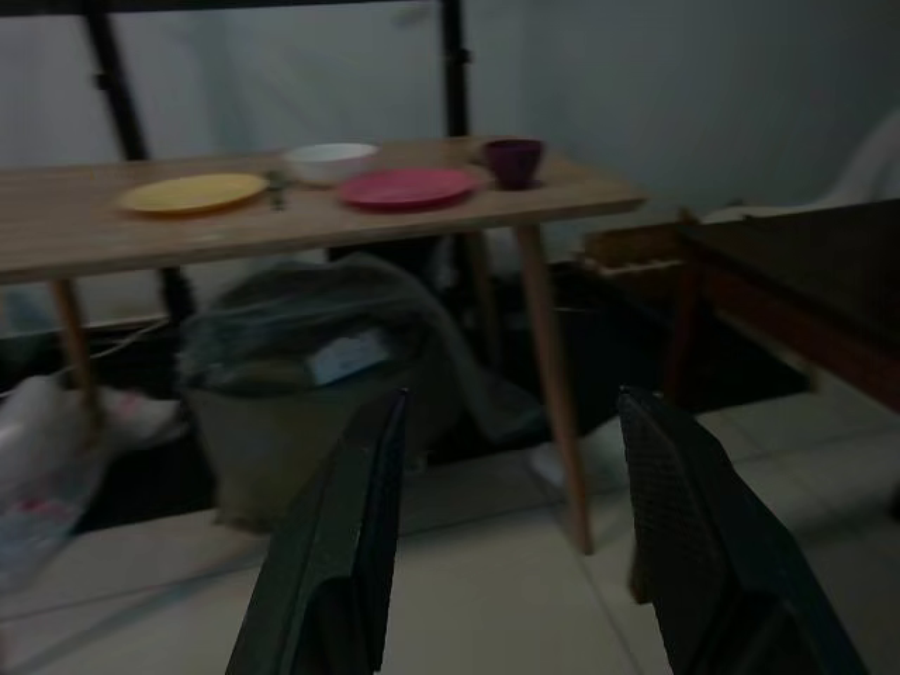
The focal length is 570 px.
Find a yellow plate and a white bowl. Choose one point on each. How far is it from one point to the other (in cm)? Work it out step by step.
Yellow plate: pixel (198, 193), depth ≈ 84.2 cm
White bowl: pixel (332, 162), depth ≈ 82.9 cm
Difference in the image plane ≈ 20.6 cm
Depth difference = 84.2 - 82.9 = 1.3 cm
Distance = √(difference in the image plane² + depth difference²) = √(20.6² + 1.3²) = 20.6 cm
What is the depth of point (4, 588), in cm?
95.8
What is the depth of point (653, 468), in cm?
8.9
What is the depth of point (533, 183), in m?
0.830
